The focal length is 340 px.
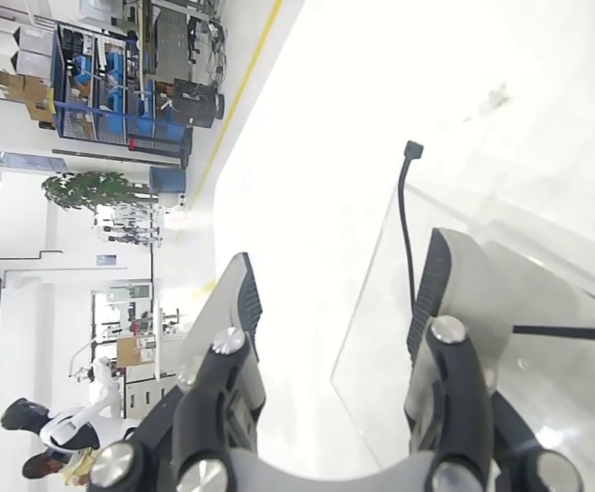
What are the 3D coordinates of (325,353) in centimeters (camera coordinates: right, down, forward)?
(2.1, 7.5, 23.0)

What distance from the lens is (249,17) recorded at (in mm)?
2725

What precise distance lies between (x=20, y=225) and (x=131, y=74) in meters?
3.552

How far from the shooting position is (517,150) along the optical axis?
0.112 metres

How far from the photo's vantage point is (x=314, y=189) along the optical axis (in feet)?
0.847

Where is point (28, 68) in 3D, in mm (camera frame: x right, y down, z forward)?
(-3106, -2069, 4355)

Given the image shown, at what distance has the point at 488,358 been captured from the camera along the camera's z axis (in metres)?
0.080

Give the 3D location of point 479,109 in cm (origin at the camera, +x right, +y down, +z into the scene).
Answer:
(7.4, -5.5, 12.7)

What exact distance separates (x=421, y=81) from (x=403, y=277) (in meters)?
0.097

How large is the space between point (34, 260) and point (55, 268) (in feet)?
1.047

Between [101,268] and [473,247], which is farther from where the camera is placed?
[101,268]

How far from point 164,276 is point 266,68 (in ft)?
15.972

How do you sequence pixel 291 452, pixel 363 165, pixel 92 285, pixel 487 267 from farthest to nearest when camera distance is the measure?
pixel 92 285, pixel 291 452, pixel 363 165, pixel 487 267

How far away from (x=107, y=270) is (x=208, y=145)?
3743 millimetres

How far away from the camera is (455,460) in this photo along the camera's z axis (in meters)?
0.059

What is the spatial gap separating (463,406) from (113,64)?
18.644 feet

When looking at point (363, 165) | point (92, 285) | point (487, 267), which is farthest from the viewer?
point (92, 285)

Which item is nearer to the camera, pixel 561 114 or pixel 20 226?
pixel 561 114

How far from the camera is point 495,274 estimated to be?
0.281 ft

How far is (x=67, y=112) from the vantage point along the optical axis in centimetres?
458.8

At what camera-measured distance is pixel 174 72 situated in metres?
3.789

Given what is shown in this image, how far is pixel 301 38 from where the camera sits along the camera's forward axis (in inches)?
11.63

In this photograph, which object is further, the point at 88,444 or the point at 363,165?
the point at 88,444
